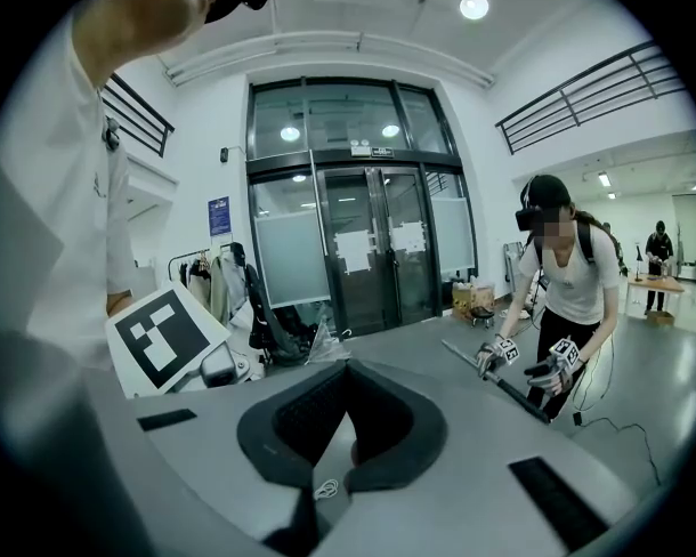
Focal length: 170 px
### Depth comparison between the spot at x=251, y=252 and the spot at x=370, y=212: which is farther?
spot at x=370, y=212

### How far is the spot at x=475, y=384 from me, looking through this camera in feet?
3.8

### Is the spot at x=444, y=200 out past 4 ft from the camera?
yep

### Check which of the spot at x=420, y=224 and the spot at x=223, y=275 is farther from the camera.
spot at x=420, y=224

